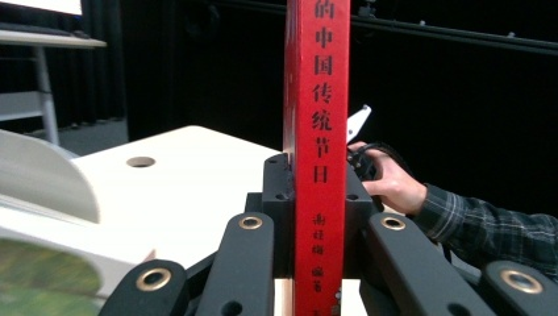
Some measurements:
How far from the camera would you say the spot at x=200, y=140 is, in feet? 2.2ft
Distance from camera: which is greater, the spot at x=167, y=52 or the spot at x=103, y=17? the spot at x=103, y=17
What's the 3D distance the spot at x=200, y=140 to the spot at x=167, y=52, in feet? 3.9ft
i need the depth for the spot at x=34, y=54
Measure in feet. 5.4ft
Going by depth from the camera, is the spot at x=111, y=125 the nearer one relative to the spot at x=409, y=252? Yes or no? no
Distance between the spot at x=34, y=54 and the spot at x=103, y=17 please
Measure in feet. 2.2ft
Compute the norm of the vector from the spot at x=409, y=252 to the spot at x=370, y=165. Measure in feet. 1.2ft
